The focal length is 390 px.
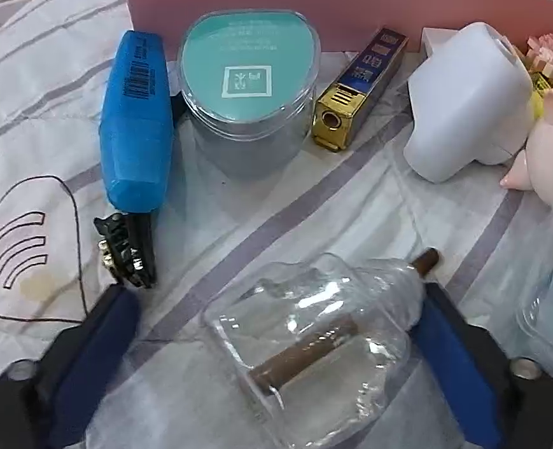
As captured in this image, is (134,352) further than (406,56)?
No

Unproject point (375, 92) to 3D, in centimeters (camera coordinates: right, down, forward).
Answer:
(4.0, -5.3, 15.0)

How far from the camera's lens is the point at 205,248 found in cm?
12.3

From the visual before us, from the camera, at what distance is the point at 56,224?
0.12 m

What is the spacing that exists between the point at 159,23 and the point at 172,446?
17.1 cm

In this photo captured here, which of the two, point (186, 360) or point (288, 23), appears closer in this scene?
point (186, 360)

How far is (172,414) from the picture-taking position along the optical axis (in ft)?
0.31

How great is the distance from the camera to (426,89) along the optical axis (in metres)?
0.13

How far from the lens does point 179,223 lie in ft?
0.42

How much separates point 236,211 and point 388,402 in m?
0.08

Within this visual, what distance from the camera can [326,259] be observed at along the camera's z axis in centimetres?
11.8

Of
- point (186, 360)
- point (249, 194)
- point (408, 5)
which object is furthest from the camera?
point (408, 5)

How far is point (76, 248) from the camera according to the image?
12.0cm

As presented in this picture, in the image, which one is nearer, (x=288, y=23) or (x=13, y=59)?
(x=288, y=23)

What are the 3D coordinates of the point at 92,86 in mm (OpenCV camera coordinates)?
(-89, -65, 165)

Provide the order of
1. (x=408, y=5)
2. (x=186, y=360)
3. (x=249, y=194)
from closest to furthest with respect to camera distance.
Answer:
(x=186, y=360) → (x=249, y=194) → (x=408, y=5)

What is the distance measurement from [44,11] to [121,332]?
0.807 ft

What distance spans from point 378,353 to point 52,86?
18.6 cm

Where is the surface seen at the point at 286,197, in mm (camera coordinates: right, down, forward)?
(4, -9, 135)

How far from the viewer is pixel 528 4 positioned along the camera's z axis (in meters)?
0.16

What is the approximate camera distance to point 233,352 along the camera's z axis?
102 mm

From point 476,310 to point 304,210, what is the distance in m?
0.07

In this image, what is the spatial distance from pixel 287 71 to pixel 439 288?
8.5cm
